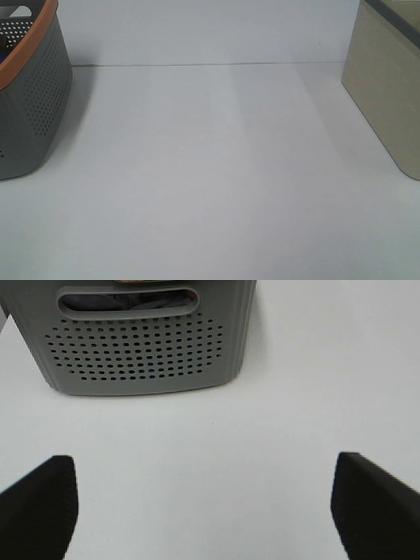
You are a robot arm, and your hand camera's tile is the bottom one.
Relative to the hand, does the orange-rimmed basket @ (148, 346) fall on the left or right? Hmm, left.
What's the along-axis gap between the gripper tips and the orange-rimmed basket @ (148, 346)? 0.277 meters from the fingertips.
